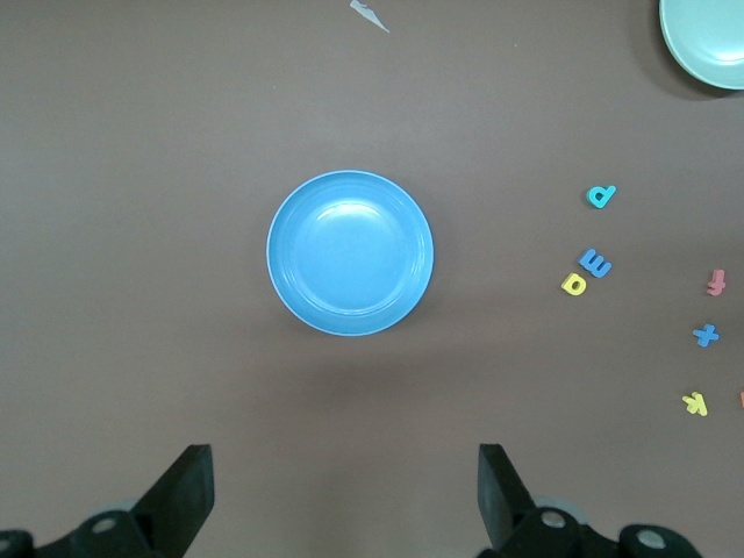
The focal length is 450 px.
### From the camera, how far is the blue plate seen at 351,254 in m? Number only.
0.552

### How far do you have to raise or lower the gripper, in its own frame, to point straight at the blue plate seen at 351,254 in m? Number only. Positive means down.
-0.065

